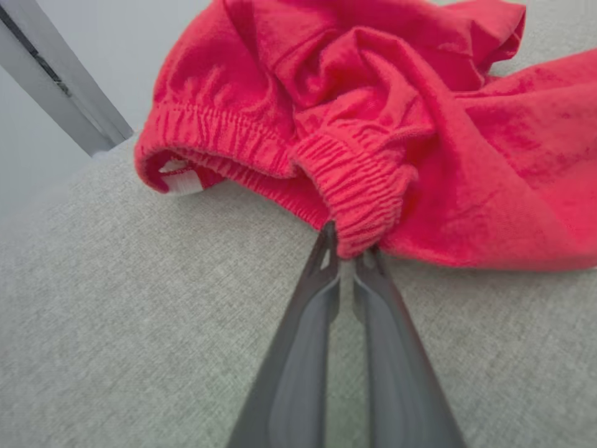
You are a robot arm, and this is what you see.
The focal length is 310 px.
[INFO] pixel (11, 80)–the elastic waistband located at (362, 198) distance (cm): 53.8
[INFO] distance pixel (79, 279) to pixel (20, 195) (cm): 45.0
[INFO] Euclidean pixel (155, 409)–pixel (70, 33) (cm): 50.9
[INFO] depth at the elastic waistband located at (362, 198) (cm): 8.5
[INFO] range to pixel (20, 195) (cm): 48.2
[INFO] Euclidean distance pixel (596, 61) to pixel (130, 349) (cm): 23.4
